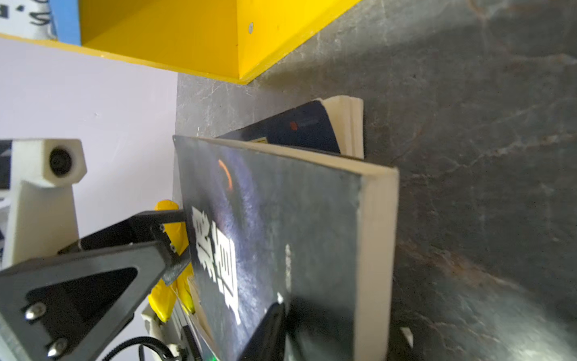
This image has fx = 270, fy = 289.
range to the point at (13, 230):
194 mm
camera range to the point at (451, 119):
113 mm
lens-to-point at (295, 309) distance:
87 mm
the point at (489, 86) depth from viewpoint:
99 mm
